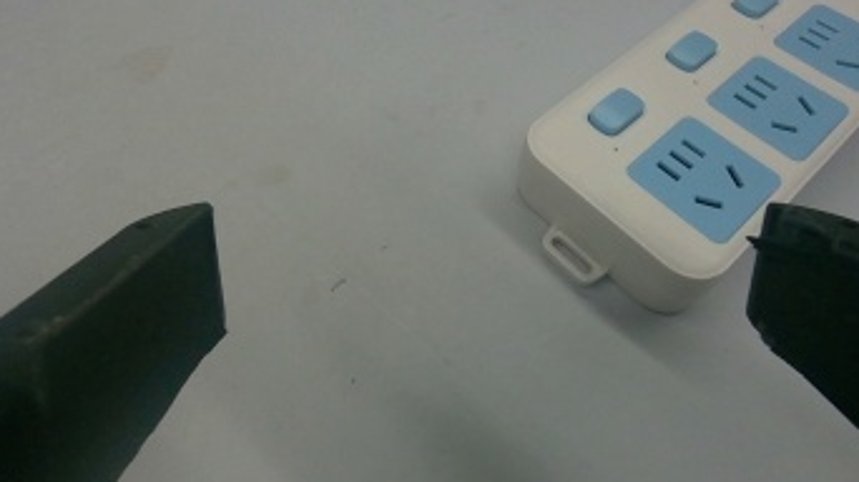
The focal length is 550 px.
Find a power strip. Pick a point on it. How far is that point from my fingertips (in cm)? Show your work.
Where the fingertips would meet: pixel (479, 219), depth ≈ 11.2 cm
Power strip: pixel (696, 131), depth ≈ 17.1 cm
Forward = object depth − fingertip depth = 17.1 − 11.2 = 5.9 cm
Right of the fingertips ≈ 7.3 cm
Down from the fingertips ≈ -2.4 cm
Distance = √(forward² + right² + down²) = √(5.9² + 7.3² + (-2.4)²) = 9.7 cm
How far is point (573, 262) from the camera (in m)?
0.175
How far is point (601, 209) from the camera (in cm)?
15.7
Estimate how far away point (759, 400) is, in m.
0.155
